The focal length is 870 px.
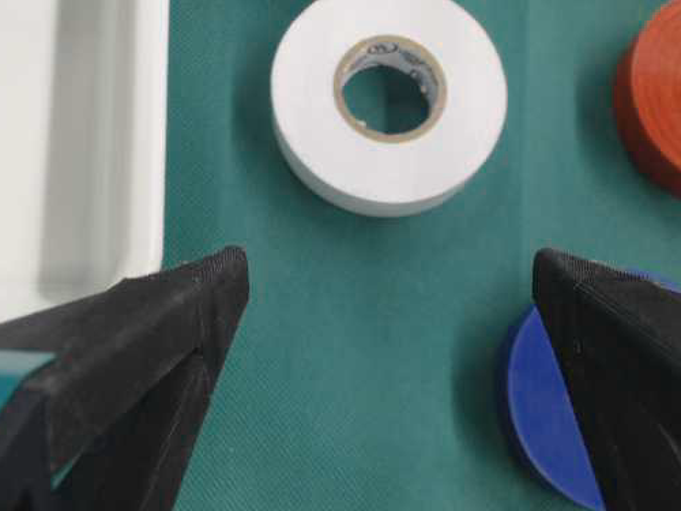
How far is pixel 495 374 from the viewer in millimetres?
277

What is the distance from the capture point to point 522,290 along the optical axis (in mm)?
284

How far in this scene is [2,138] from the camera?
0.908ft

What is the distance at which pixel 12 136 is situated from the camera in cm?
27.7

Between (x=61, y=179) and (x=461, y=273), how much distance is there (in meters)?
0.131

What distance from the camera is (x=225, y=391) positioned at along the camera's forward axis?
0.270 metres

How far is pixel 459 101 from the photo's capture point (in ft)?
0.904

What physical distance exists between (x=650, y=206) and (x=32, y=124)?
207 mm

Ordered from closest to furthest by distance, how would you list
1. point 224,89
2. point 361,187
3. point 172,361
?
point 172,361 < point 361,187 < point 224,89

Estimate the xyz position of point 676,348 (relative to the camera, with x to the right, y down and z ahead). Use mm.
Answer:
(40, 11, 103)

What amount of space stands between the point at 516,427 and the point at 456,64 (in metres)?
0.115

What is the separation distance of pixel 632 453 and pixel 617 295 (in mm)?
24

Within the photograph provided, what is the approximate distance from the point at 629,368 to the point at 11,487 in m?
0.078

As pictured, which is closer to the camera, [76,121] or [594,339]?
[594,339]

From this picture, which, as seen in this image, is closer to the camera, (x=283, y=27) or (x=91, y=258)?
(x=91, y=258)

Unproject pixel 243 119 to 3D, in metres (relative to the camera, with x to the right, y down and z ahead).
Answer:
(-0.032, -0.045, 0.287)

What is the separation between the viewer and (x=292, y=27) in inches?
10.84

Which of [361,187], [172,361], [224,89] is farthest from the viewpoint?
[224,89]

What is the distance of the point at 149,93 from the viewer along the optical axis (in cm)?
24.0

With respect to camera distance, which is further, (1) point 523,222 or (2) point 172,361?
(1) point 523,222

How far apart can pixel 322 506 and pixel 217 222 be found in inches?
3.71

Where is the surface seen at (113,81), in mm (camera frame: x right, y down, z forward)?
(-70, -54, 270)

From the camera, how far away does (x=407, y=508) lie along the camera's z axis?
26.7cm
